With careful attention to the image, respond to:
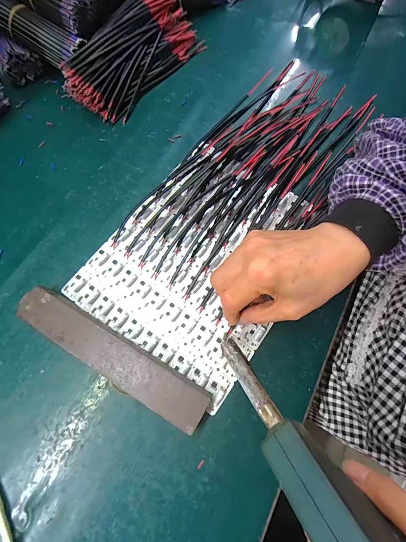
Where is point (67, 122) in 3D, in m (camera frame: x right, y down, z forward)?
(-0.175, -0.196, 0.376)

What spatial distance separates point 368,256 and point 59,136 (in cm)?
38.5

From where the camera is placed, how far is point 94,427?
274 mm

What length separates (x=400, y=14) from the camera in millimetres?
408

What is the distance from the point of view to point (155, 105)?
1.254 feet

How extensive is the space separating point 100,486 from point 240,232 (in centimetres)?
26.7

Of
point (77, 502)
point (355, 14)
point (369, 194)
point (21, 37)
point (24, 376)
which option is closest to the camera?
point (369, 194)

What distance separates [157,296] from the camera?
0.304m

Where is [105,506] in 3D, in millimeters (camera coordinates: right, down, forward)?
(-80, 195, 256)

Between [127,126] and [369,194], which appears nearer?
[369,194]

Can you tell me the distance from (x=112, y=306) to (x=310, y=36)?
0.513 metres

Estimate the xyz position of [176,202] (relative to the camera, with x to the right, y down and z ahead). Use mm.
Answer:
(-29, -81, 332)

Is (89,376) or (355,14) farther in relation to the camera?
(355,14)

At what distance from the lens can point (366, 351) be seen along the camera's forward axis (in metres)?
0.314

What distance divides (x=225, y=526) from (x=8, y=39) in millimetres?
581

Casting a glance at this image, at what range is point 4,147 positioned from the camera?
0.368 m

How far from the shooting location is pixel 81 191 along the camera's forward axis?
348 millimetres

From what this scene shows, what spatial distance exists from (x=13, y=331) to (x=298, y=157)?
358 mm

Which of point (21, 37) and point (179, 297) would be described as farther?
point (21, 37)

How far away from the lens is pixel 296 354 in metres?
0.283

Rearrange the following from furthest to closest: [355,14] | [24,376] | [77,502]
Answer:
[355,14], [24,376], [77,502]

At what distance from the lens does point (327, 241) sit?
0.728 ft

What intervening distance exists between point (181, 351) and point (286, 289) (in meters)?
0.128
